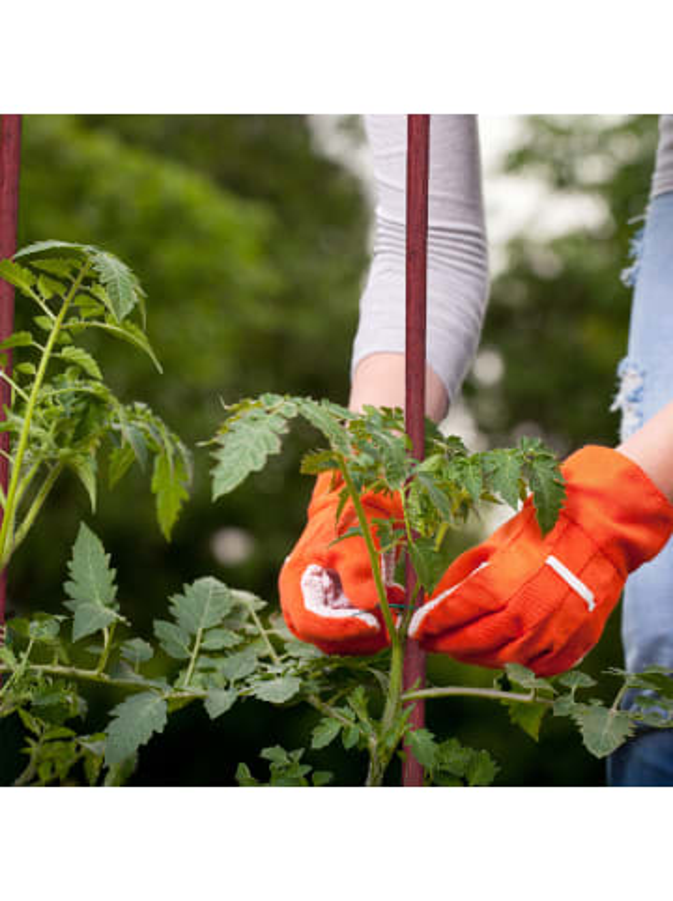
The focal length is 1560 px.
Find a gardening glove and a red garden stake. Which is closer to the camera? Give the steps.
Gardening glove: at (337, 574), depth ≈ 115.8 cm
Red garden stake: at (414, 363), depth ≈ 103.5 cm
Compare the depths: 103.5 < 115.8
Answer: red garden stake
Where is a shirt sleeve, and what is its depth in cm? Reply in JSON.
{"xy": [442, 245], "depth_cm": 138.3}
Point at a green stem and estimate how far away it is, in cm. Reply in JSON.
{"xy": [371, 554], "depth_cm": 101.1}
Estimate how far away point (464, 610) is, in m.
1.08
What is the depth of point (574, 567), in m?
1.10
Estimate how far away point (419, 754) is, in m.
1.01
